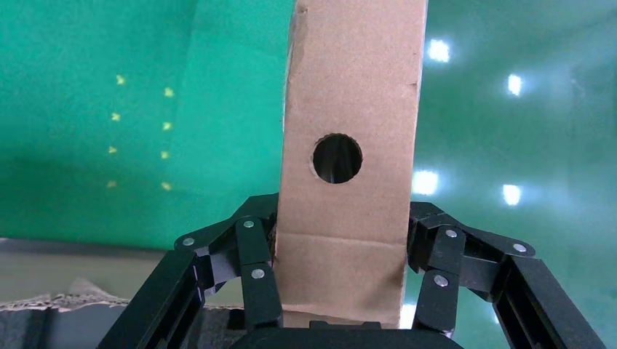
farther object (the point at (213, 101) | the point at (43, 298)) ... point at (213, 101)
estimated depth of the point at (126, 245) (m) ... 0.491
the point at (126, 245) / the point at (213, 101) distance (m) ... 0.273
the point at (122, 49) depth estimate (m) ... 0.504
the point at (142, 54) distance from lens (m) ... 0.514
sensor-to-point at (192, 104) distance (m) ... 0.537
